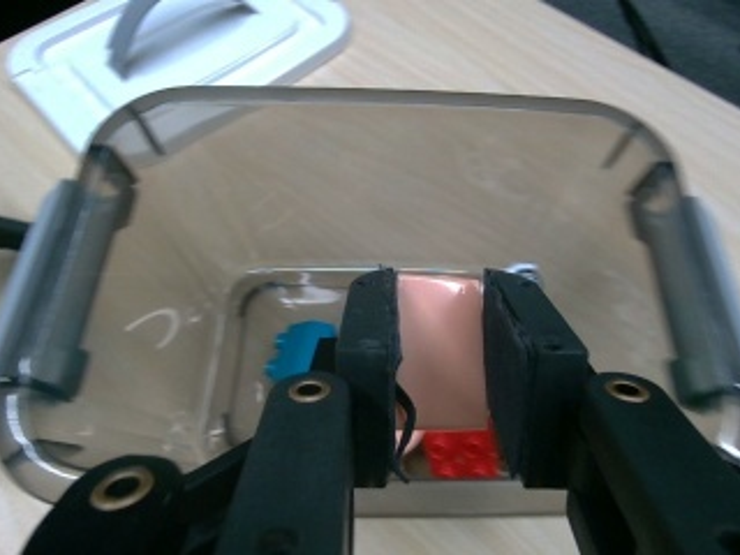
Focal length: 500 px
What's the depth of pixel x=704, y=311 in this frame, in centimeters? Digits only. 17
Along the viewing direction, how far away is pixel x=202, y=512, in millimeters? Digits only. 64
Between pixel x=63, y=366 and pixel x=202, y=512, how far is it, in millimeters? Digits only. 140
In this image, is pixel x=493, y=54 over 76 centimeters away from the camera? Nope
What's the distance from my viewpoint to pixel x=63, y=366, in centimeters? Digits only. 18
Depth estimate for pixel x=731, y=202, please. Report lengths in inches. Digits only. 14
